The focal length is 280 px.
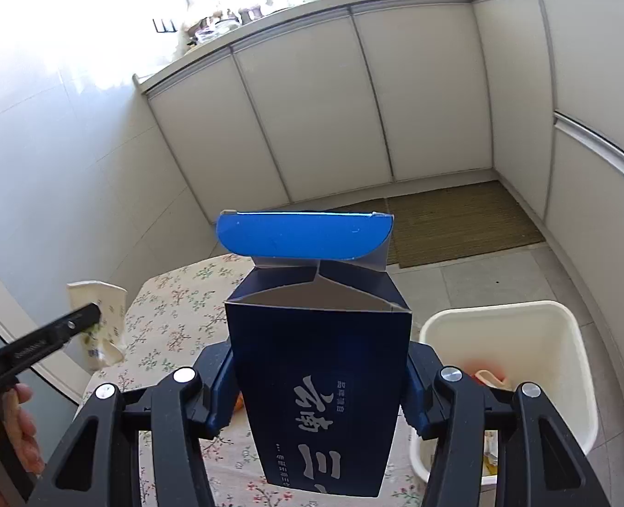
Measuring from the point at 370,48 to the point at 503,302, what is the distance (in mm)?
820

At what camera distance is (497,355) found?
13.93 inches

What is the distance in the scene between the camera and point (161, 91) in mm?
833

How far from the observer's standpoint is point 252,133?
0.930 metres

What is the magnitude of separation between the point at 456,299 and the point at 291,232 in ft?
2.210

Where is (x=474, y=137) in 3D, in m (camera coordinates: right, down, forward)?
(0.573, -0.409, 0.826)

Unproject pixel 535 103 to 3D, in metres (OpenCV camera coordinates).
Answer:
(0.552, -0.372, 0.463)

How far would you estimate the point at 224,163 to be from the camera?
102.1cm

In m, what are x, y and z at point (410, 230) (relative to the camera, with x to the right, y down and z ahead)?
(0.326, -0.077, 0.899)

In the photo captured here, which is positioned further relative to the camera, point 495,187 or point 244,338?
point 495,187

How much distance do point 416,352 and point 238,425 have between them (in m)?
0.312

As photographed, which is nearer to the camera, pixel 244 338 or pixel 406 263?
pixel 244 338

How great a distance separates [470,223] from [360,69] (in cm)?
60.8

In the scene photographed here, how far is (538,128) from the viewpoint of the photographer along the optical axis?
0.495m

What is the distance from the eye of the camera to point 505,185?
87.8 centimetres

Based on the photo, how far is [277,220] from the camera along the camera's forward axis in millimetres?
94

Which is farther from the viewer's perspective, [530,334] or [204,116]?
[204,116]

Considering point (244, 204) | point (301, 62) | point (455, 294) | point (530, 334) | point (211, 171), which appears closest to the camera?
point (530, 334)

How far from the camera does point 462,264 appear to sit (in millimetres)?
719

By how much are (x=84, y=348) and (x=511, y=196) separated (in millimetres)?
1189

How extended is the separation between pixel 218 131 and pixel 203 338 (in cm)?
78.2

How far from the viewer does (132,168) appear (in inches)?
31.47

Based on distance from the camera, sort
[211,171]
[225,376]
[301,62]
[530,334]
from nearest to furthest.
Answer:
[225,376] → [530,334] → [301,62] → [211,171]
